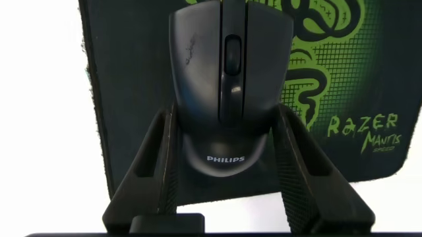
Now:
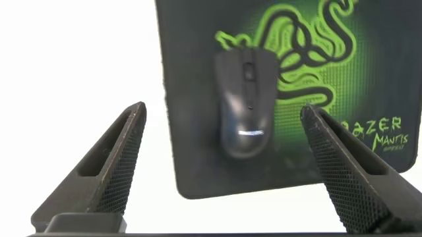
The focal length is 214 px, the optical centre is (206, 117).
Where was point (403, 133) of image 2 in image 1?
[396, 133]
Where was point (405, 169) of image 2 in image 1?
[391, 173]
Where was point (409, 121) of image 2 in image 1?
[405, 119]
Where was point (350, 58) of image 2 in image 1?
[354, 33]
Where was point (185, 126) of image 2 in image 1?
[123, 114]
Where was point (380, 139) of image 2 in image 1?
[372, 139]
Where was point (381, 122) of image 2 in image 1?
[376, 118]
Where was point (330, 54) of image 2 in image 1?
[331, 24]
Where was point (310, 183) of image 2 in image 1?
hidden
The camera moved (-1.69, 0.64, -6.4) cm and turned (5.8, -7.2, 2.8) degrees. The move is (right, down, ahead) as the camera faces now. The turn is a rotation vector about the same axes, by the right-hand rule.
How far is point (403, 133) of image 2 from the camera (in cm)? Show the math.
Match in image 1: (396, 133)
Lens distortion: small
With the camera's turn undone = (396, 133) rotated by (-5.8, 7.2, -2.8) degrees = (454, 147)
Shift in x = 454 - 403 = 51 px
Pixels from centre = 454 - 206 = 248 px
Depth = (focal length * move right - pixels from centre * move ahead) / shift = (214 * (-1.69) - 248 * (-6.4)) / 51 = (-361.66 - (-1587.2)) / 51 = 1225.54 / 51 = 24.0 cm
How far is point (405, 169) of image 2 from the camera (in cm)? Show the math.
Match in image 1: (391, 173)
Lens distortion: small
With the camera's turn undone = (391, 173) rotated by (-5.8, 7.2, -2.8) degrees = (455, 195)
Shift in x = 455 - 405 = 50 px
Pixels from centre = 455 - 206 = 249 px
Depth = (focal length * move right - pixels from centre * move ahead) / shift = (214 * (-1.69) - 249 * (-6.4)) / 50 = (-361.66 - (-1593.6)) / 50 = 1231.94 / 50 = 24.6 cm
